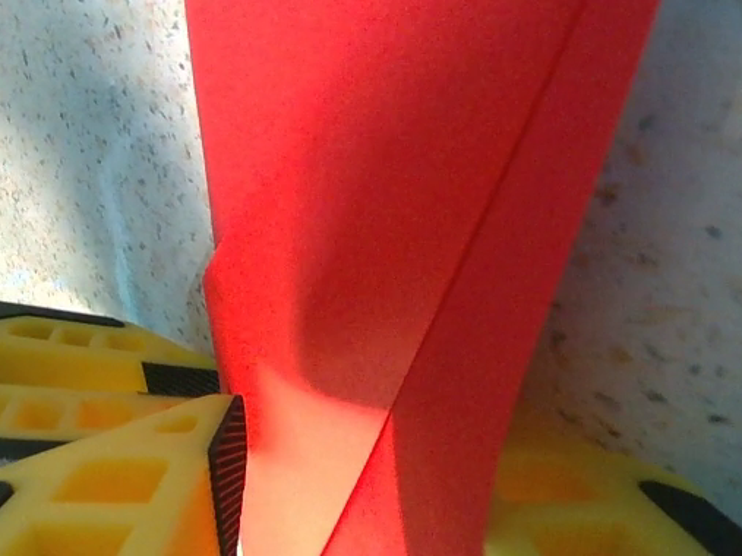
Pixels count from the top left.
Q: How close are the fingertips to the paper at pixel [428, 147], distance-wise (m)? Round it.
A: 0.05 m from the fingertips.
